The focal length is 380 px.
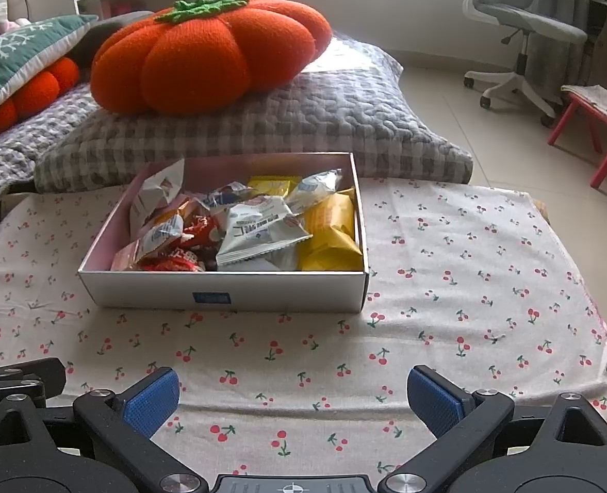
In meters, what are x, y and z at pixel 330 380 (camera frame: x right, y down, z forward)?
(0.021, 0.099, 0.272)

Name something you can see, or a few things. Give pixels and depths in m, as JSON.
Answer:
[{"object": "office chair", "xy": [517, 22], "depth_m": 1.260}, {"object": "shallow white box", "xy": [293, 292], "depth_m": 0.303}, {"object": "yellow pack", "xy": [332, 232], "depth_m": 0.316}, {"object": "white-grey pouch", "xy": [262, 232], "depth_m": 0.320}, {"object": "cherry-print cloth", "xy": [448, 294], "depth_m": 0.332}, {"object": "big orange pumpkin cushion", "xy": [211, 60], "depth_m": 0.416}]

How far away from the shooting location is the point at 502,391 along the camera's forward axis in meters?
0.255

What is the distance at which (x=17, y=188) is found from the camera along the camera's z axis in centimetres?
49.2

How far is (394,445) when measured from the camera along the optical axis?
0.757 feet

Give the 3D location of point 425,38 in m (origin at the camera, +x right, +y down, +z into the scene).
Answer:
(0.719, -1.236, 1.958)

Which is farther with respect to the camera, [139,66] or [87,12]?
[87,12]

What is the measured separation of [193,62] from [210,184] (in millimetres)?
156

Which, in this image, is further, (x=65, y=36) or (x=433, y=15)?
(x=433, y=15)

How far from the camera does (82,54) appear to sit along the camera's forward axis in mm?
756

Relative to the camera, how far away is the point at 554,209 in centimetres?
99.8

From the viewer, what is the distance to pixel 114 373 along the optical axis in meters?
0.280

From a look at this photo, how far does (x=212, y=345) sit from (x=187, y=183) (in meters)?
0.235

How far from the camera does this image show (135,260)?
32.4 centimetres

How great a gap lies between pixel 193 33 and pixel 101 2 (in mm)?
1671

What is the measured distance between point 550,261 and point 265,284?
311 millimetres

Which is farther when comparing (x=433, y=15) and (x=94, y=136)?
(x=433, y=15)

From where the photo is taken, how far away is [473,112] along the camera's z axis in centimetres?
153.5
